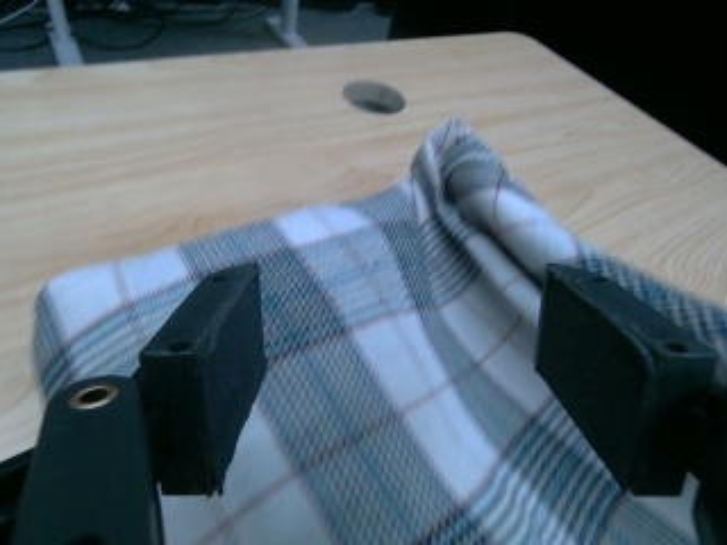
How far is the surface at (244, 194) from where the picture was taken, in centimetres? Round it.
28 cm.
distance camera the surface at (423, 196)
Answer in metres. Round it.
0.23 m.
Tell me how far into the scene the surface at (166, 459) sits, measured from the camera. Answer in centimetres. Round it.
7 cm.
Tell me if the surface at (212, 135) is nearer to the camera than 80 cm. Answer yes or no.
Yes.
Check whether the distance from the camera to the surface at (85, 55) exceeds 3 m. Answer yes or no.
No.
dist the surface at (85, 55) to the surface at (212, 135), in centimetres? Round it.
151 cm.
